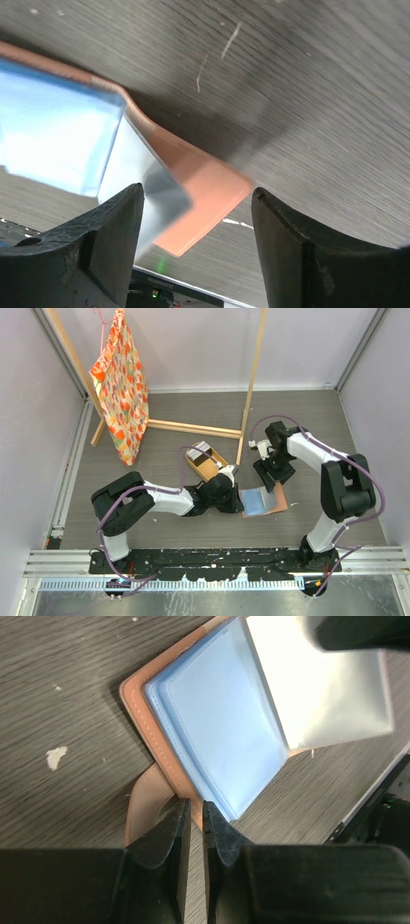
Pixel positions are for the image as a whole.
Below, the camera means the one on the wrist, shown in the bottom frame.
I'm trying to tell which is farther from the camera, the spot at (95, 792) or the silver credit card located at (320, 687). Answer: the silver credit card located at (320, 687)
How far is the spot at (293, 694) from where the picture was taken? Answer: 6.5 inches
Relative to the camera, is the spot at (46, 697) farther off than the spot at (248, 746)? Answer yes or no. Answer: no
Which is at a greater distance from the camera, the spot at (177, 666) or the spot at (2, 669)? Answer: the spot at (177, 666)
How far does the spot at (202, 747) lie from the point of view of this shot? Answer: 5.5 inches
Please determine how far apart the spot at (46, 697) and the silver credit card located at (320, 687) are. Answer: 5.5 inches
